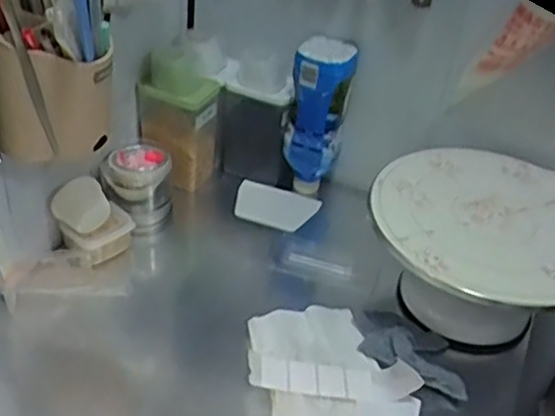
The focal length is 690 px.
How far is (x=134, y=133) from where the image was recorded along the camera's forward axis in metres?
1.057

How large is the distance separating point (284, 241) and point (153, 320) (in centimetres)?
43.7

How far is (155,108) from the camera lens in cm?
109.8

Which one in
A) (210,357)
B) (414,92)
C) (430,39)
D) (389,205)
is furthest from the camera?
(210,357)

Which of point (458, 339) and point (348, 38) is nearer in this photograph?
point (458, 339)

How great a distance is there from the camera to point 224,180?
3.687ft

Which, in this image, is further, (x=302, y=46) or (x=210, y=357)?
(x=210, y=357)

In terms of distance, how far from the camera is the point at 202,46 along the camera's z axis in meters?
1.115

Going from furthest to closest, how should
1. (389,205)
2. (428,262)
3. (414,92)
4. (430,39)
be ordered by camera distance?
(414,92)
(430,39)
(389,205)
(428,262)

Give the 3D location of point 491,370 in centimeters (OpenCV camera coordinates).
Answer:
(27.1, 20.6, 88.4)

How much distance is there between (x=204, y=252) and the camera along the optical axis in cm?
120.5

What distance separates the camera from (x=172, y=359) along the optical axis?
4.575ft

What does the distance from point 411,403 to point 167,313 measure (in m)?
0.677

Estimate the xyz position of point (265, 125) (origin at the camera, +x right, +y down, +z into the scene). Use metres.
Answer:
(-0.018, -0.133, 1.110)

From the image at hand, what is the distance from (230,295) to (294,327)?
409mm

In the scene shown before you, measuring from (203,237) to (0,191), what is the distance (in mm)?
433

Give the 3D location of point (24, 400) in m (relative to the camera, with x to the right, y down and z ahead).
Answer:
(-0.333, 0.253, 0.907)

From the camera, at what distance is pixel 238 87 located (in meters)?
1.075

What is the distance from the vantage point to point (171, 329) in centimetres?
136.0

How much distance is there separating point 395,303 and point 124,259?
37.9 centimetres

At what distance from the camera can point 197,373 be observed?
1384 mm

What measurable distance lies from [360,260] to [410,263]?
0.360m

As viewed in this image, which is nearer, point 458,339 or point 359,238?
point 458,339
